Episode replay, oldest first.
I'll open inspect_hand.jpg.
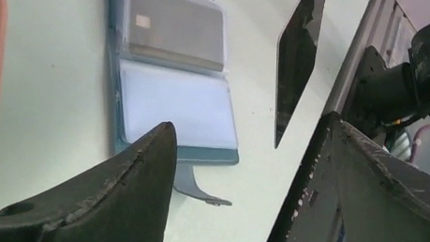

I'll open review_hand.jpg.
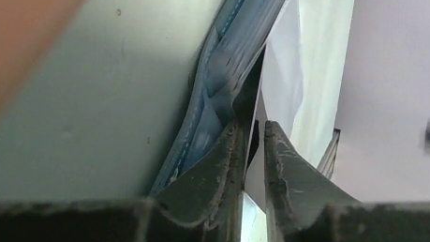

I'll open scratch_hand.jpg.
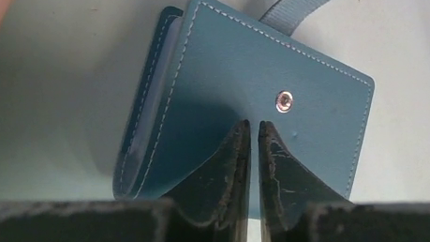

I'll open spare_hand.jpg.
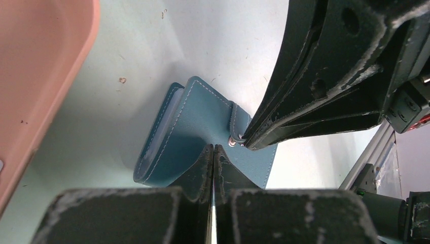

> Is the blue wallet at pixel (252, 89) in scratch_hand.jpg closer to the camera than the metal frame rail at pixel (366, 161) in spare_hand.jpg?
yep
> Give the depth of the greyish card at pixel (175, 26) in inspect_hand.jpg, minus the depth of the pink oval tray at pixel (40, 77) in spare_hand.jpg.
20.1 centimeters
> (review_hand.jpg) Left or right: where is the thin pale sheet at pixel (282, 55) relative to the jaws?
right
